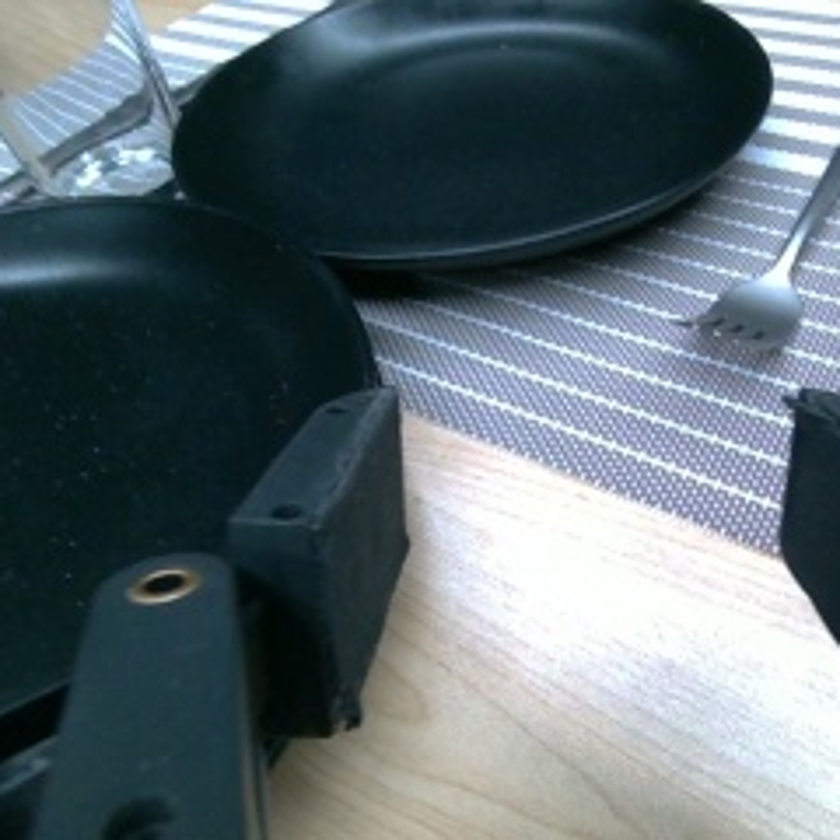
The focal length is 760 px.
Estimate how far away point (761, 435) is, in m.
0.189
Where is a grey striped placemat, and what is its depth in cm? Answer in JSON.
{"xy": [537, 355], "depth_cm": 21.5}
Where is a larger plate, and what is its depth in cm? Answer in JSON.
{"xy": [439, 131], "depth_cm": 29.0}
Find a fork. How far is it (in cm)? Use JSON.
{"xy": [754, 316], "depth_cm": 21.3}
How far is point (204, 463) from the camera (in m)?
0.174
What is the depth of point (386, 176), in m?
0.272
